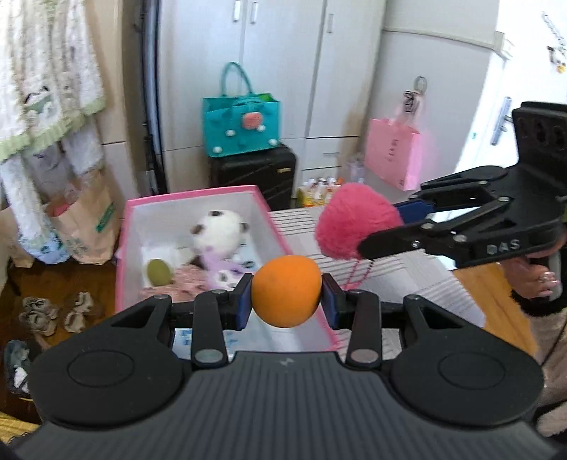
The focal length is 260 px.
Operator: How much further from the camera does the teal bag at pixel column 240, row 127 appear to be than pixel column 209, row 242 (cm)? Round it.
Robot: about 58cm
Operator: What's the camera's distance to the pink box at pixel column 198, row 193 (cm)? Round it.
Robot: about 40cm
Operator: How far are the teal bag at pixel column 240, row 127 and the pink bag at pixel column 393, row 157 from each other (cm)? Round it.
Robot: about 68cm
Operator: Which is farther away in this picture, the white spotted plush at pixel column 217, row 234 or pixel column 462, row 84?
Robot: pixel column 462, row 84
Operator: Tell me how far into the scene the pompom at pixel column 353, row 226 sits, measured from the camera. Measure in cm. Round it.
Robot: about 18cm
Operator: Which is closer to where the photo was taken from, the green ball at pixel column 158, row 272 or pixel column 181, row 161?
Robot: the green ball at pixel column 158, row 272
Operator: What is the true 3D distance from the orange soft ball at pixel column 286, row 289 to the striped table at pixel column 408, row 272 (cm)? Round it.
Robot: about 42cm
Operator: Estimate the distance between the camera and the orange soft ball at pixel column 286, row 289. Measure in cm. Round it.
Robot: about 13cm
